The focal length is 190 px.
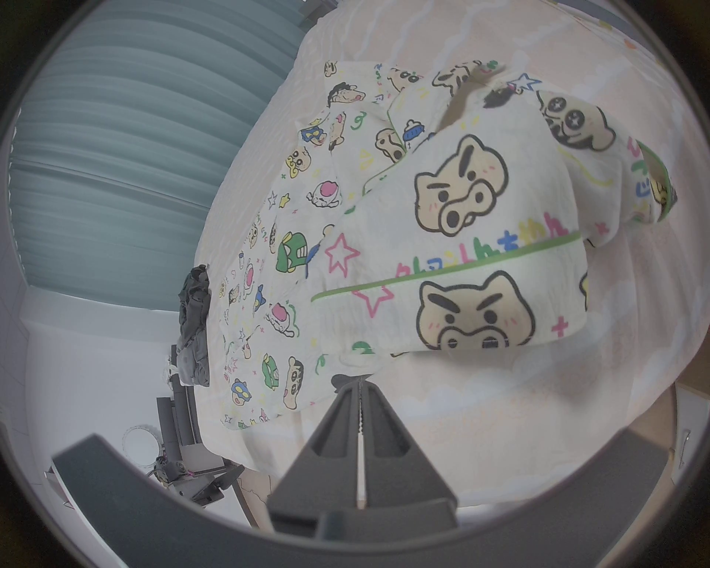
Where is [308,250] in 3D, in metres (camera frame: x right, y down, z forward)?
(-0.049, -0.036, 0.206)

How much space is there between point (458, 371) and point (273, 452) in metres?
0.288

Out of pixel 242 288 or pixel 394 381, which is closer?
pixel 394 381

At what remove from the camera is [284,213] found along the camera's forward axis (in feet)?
0.763

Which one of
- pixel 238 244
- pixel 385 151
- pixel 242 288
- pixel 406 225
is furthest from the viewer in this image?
pixel 238 244

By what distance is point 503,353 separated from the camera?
0.080 meters

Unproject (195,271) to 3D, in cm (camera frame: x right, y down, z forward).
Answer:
(-63.7, -4.7, 63.5)

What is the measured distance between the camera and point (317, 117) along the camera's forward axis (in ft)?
0.826

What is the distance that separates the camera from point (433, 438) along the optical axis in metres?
0.095

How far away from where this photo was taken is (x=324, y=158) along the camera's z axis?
0.217 metres

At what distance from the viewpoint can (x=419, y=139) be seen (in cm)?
11.4

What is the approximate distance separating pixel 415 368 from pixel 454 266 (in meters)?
0.071

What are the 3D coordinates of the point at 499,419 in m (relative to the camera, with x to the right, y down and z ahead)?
(0.078, 0.073, 0.074)

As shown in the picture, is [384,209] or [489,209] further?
[384,209]

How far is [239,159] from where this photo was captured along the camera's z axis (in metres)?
0.747

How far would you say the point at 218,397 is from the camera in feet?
1.347

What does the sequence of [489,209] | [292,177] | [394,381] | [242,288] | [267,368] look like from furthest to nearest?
[242,288], [292,177], [267,368], [394,381], [489,209]

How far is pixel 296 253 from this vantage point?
21.3 centimetres

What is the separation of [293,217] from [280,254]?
4.7cm

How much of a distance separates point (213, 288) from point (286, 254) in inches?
20.08

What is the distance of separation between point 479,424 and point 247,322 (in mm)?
336

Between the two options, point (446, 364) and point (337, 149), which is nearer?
point (446, 364)

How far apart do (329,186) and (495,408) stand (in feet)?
0.792
